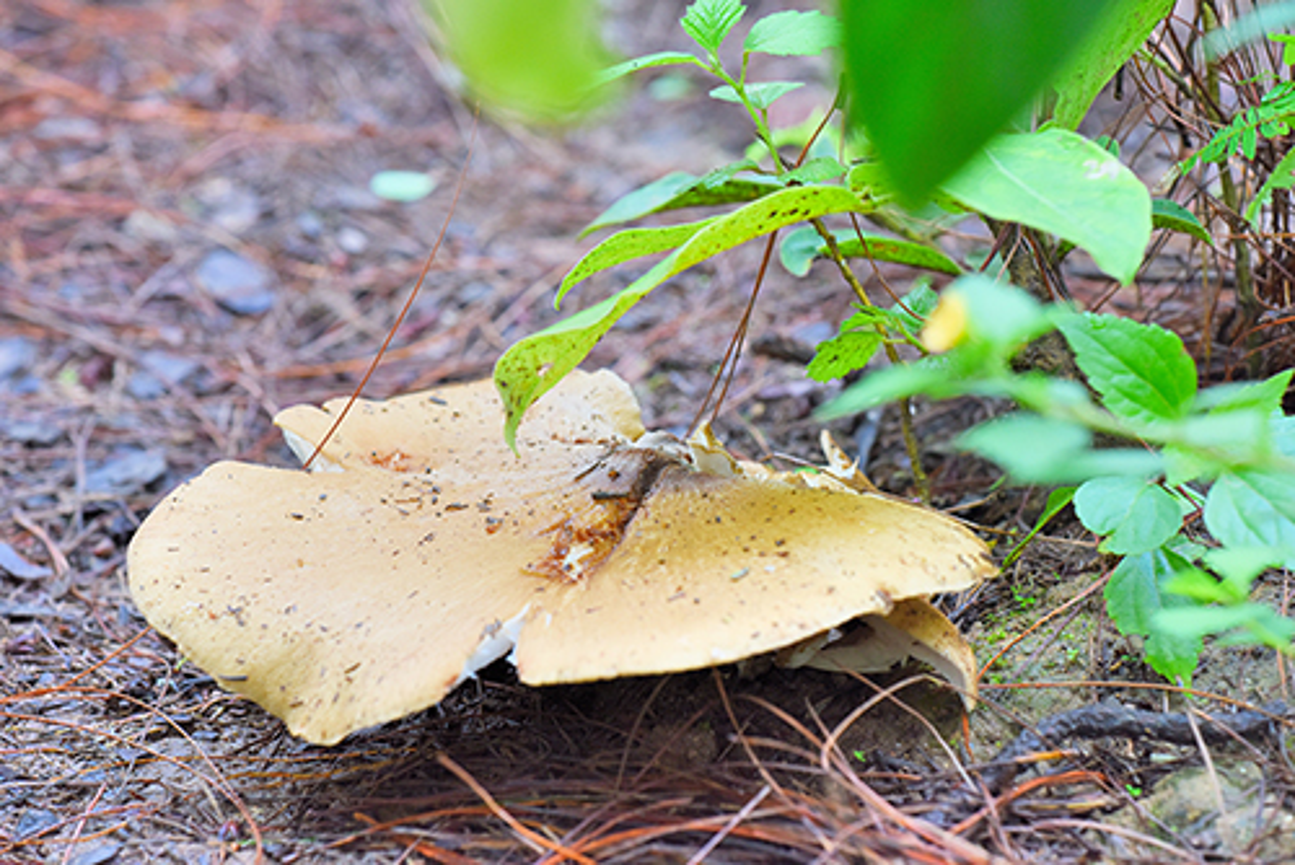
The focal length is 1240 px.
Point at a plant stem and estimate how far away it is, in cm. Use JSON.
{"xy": [892, 356], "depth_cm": 27.5}
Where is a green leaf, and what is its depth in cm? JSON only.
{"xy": [602, 317], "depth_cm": 21.8}
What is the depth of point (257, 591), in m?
0.240
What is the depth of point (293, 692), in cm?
22.6
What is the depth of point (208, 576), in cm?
24.4
